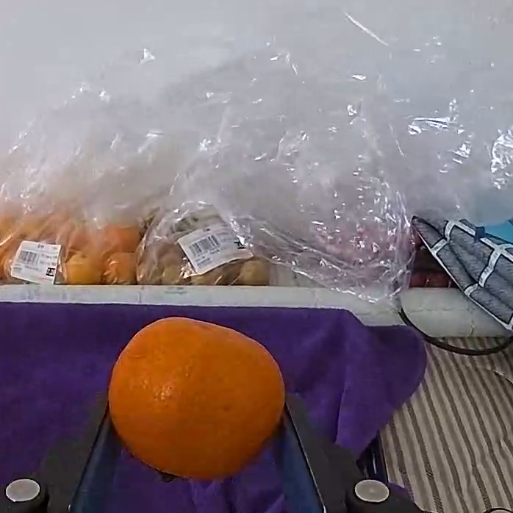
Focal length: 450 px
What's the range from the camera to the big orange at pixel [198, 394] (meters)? Roughly 0.10 meters from the viewpoint.
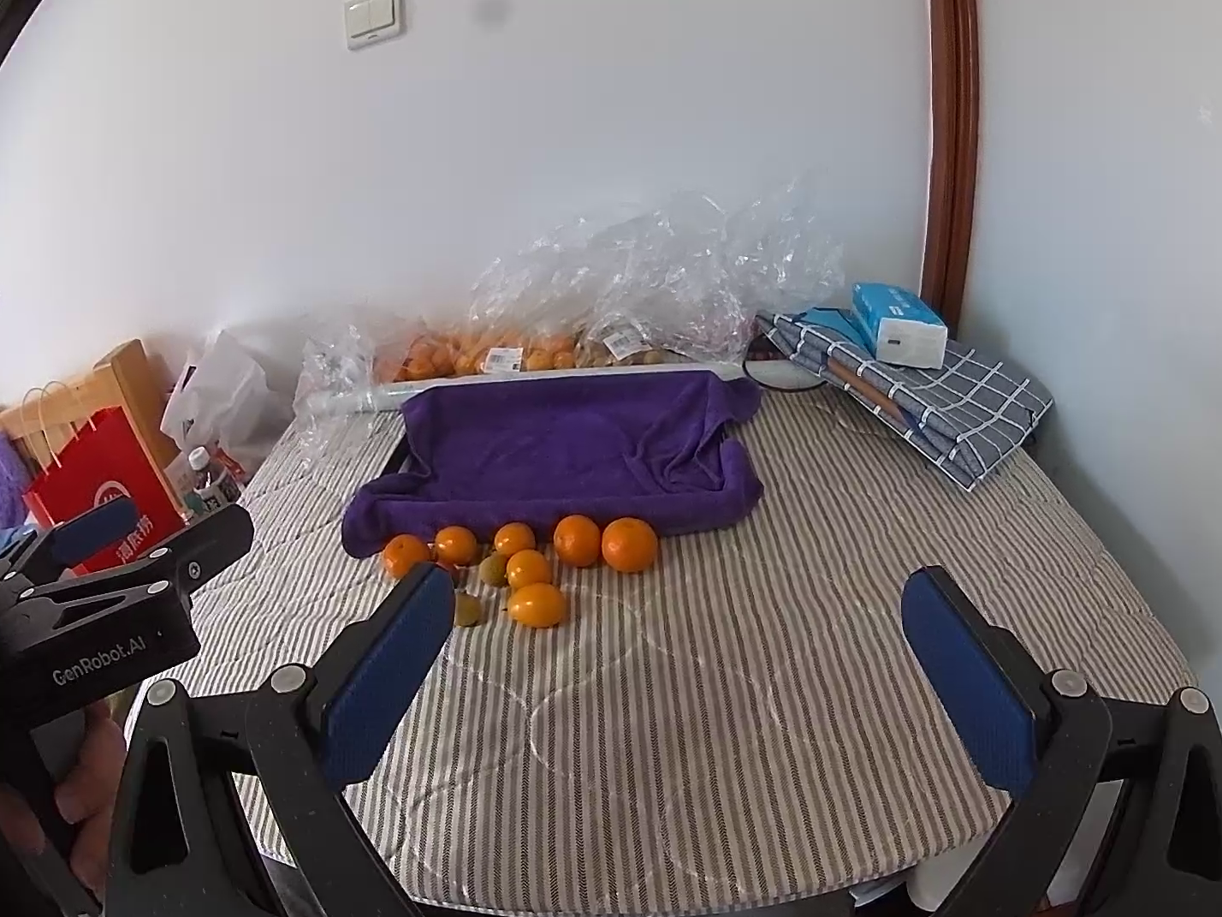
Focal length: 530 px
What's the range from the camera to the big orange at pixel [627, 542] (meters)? Roughly 0.38 meters from the viewpoint.
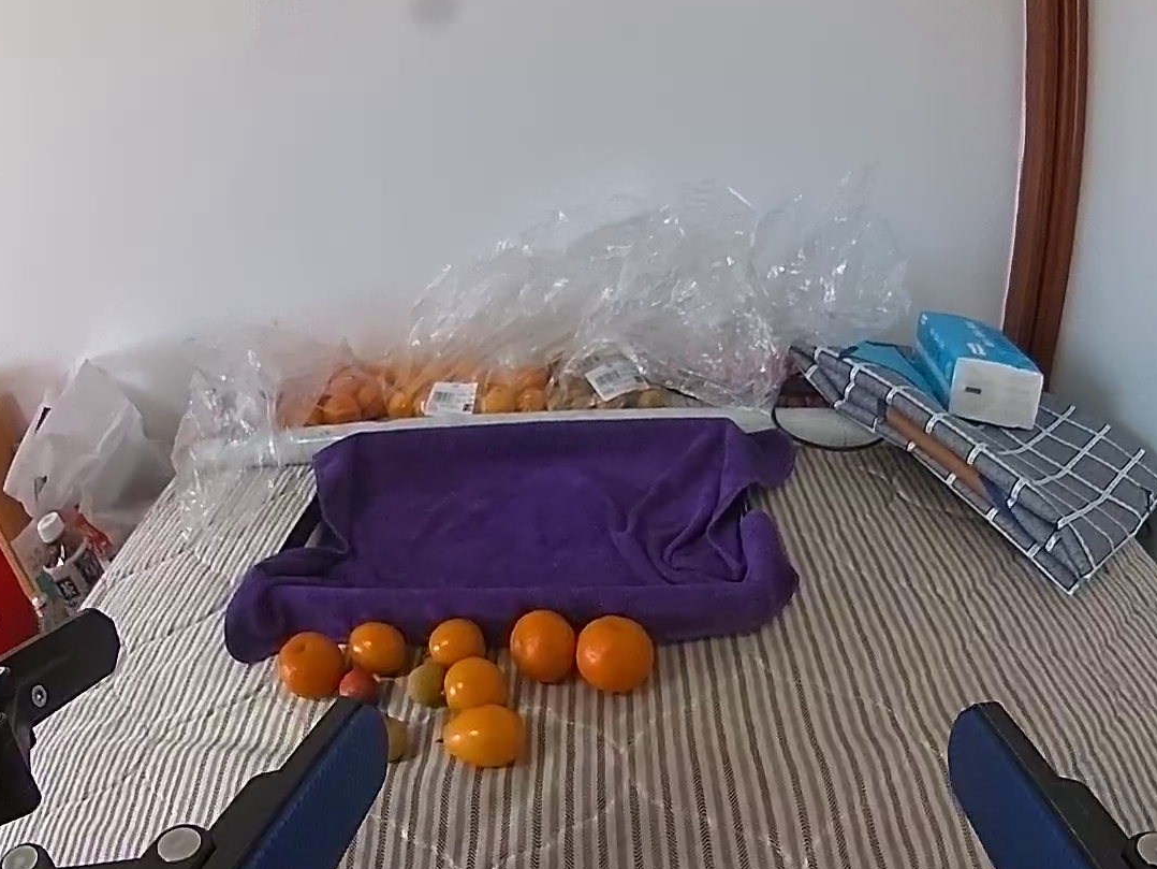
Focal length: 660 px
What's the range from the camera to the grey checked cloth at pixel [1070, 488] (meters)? Roughly 0.47 meters from the viewpoint.
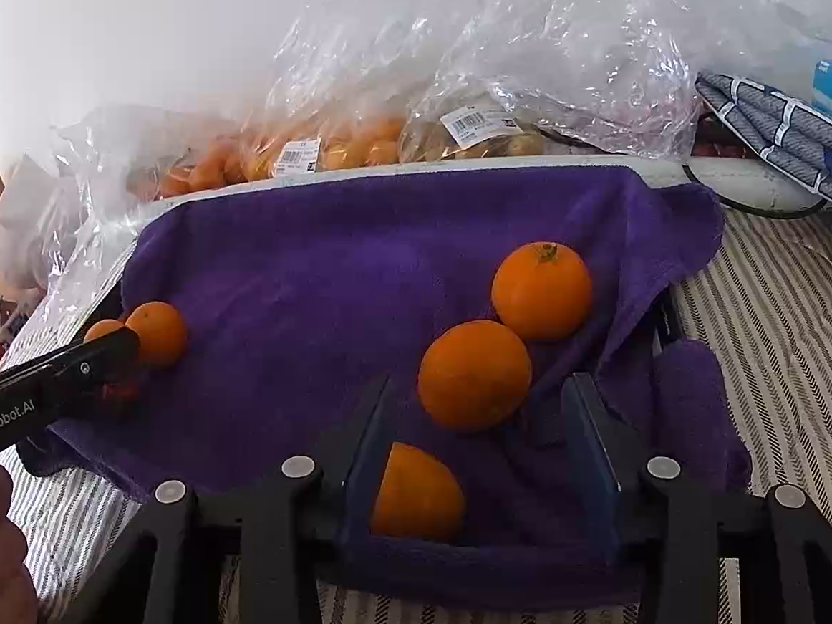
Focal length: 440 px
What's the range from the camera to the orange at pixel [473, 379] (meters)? Roughly 0.14 meters from the viewpoint.
